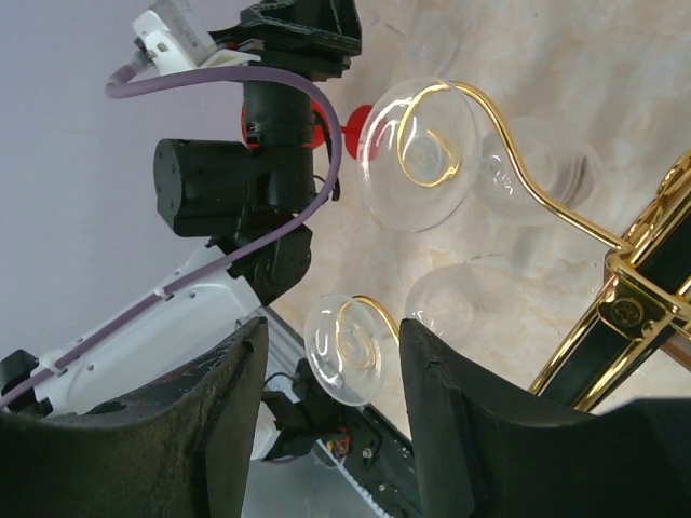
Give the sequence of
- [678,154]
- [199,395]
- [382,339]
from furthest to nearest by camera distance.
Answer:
[678,154] → [382,339] → [199,395]

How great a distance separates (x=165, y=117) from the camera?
604 mm

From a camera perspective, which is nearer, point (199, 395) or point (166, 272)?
point (199, 395)

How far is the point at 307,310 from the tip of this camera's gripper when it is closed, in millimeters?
563

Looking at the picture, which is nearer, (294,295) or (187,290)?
(187,290)

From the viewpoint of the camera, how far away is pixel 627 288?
119mm

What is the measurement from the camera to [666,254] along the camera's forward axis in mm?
112

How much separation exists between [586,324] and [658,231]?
34 millimetres

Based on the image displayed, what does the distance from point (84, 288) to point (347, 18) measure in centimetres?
55.5

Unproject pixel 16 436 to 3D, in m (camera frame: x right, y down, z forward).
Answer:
(-0.028, 0.015, 0.036)

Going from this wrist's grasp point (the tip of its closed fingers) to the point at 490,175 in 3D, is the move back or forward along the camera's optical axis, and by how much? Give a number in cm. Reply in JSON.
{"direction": "forward", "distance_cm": 11.7}

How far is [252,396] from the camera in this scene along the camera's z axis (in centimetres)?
11.7

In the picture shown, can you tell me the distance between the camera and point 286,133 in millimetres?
332

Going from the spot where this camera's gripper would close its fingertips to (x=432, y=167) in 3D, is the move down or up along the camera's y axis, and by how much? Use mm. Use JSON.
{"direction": "up", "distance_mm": 63}

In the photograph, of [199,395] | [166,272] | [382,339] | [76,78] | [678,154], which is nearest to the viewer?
[199,395]

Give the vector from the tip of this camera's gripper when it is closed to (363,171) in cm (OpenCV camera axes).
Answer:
(1.3, -6.6, 6.2)

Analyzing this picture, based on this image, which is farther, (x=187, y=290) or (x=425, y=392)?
(x=187, y=290)

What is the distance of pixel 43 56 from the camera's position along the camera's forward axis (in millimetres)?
488

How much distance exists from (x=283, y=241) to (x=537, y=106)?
0.281m

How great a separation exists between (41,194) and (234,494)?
0.602 meters

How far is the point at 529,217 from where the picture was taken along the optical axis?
42.4 cm

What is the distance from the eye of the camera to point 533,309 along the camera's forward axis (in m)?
0.430

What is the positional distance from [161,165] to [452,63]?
0.342m

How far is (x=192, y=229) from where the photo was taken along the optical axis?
0.321 m

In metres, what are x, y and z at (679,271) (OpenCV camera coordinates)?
(0.088, 0.002, 0.110)

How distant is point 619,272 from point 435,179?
0.091 meters

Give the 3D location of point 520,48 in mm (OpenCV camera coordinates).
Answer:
(175, -214, 417)
